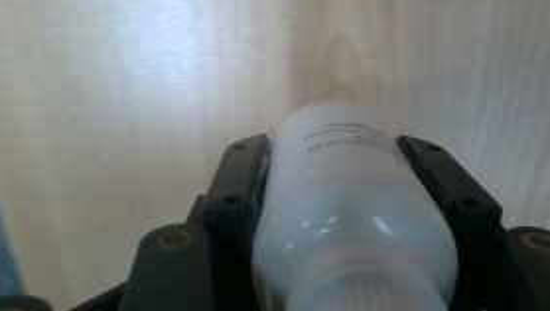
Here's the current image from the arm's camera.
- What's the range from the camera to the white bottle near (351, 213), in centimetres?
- Roughly 6.9cm.
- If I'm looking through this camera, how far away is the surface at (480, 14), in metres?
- Roughly 0.124m.
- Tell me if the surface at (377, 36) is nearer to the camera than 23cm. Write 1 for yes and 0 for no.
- 1
